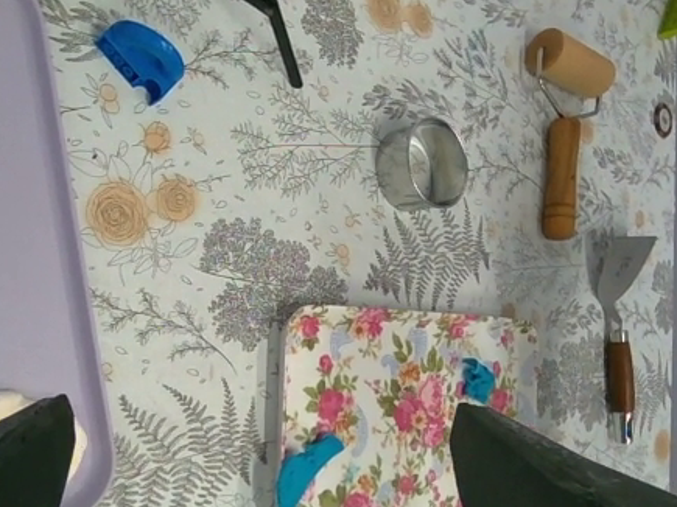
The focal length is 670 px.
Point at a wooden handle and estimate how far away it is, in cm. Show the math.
Pixel: (564, 131)
Edges: (557, 240), (565, 117)
Span in pixels = sqrt((565 - 557)**2 + (240 - 117)**2) = 123 px
Real span ~ 11.9 cm
Distance from the camera = focal length * real span / span in pixels = 670 * 11.9 / 123 = 64.8 cm
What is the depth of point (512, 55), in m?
0.624
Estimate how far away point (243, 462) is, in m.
0.456
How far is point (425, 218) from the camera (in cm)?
55.8
